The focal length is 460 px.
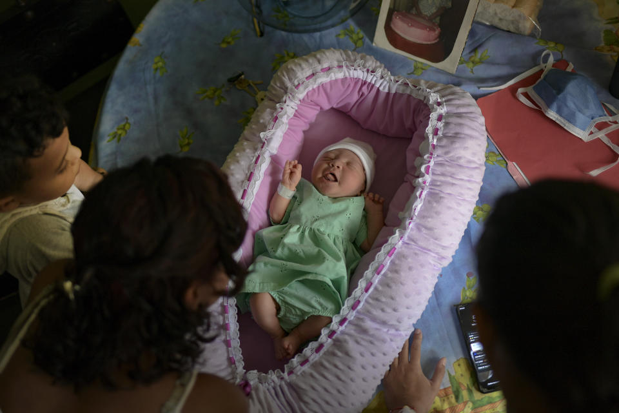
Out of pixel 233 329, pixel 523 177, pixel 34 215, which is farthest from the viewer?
pixel 523 177

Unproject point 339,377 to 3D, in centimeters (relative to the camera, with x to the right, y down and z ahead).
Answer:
(7, 42, 113)

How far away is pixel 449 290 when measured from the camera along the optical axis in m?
1.38

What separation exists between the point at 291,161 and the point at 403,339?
0.61m

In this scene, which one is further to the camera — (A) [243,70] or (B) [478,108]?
(A) [243,70]

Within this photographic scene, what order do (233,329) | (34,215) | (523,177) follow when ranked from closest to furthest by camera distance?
(34,215) → (233,329) → (523,177)

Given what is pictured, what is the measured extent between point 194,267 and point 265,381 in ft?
2.03

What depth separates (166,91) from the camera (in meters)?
1.71

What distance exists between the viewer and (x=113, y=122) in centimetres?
162

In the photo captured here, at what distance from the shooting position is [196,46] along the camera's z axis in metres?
1.79

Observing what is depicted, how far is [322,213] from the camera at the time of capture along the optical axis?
1381 mm

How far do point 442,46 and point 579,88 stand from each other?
485mm

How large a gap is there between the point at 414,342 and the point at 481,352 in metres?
0.21

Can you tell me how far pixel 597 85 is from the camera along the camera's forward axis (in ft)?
5.44

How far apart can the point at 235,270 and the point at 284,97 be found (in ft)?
2.81

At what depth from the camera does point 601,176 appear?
4.93 feet

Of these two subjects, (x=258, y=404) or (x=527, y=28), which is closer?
(x=258, y=404)

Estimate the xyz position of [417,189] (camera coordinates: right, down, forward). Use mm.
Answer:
(304, -48, 1294)

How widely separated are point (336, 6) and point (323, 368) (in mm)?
1305

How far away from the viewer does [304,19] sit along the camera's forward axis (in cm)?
176

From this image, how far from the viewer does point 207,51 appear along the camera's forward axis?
1.78 metres

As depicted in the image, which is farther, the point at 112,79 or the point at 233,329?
the point at 112,79

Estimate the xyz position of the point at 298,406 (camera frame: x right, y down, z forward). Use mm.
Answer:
(-28, 500, 1153)
